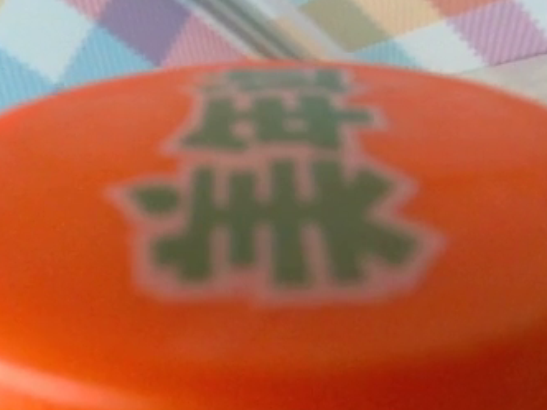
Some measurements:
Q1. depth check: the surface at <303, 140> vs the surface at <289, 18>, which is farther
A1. The surface at <289, 18>

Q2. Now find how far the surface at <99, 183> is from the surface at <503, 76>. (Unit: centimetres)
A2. 68.0cm

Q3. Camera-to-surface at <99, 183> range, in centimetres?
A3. 6.5cm

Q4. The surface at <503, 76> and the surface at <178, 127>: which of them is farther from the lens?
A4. The surface at <503, 76>

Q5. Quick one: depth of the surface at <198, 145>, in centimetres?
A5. 7.1cm

